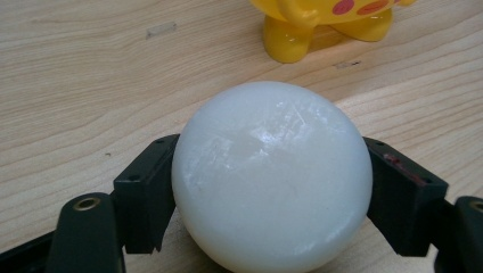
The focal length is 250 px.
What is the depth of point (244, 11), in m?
0.179
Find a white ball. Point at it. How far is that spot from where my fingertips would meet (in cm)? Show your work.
Where the fingertips would meet: pixel (262, 153), depth ≈ 11.4 cm
White ball: pixel (272, 171), depth ≈ 7.2 cm
Ahead = object depth - fingertip depth = 7.2 - 11.4 = -4.2 cm
Right of the fingertips ≈ -0.1 cm
Down from the fingertips ≈ 0.3 cm
Total distance = √(ahead² + right² + down²) = √((-4.2)² + (-0.1)² + 0.3²) = 4.2 cm
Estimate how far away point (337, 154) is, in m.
0.075
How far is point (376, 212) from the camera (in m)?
0.082
